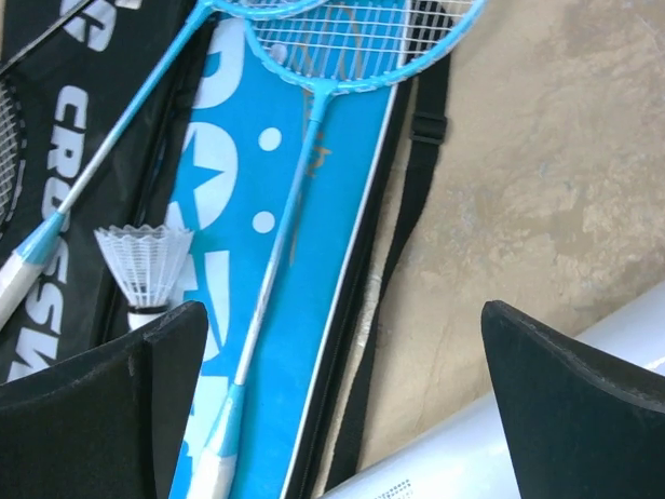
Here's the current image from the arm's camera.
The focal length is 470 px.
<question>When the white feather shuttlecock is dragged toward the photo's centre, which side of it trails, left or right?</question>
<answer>left</answer>
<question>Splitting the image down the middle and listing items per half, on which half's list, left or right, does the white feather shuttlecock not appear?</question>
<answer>right</answer>
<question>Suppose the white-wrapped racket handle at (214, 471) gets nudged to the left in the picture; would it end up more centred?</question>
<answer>no</answer>
